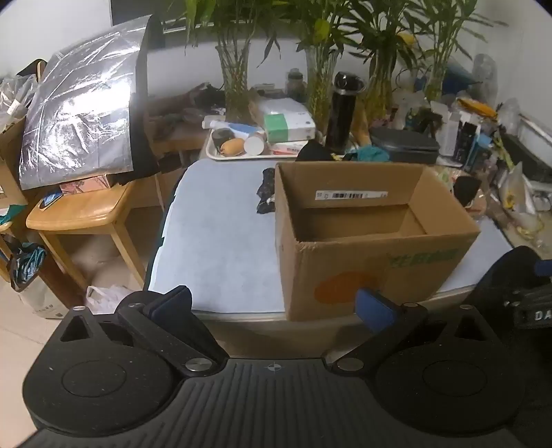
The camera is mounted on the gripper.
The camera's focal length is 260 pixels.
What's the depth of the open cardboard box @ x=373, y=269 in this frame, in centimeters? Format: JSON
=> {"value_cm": 28.1}
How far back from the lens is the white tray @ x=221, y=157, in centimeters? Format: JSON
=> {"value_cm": 66.9}
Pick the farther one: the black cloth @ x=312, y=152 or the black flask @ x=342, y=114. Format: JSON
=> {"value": "black flask"}
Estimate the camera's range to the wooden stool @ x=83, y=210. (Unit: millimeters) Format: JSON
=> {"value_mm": 567}
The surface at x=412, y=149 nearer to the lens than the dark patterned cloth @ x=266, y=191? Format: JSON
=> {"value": false}
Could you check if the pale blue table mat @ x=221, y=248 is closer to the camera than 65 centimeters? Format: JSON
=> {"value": true}
